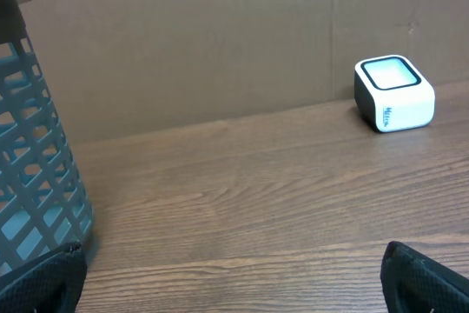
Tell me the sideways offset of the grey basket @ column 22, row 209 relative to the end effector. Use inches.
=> left: 6.0
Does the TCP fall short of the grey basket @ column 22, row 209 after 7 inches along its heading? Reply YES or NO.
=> NO
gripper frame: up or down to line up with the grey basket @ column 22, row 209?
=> down
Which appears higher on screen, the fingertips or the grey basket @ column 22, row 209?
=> the grey basket @ column 22, row 209
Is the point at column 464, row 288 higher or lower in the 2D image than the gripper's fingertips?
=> lower
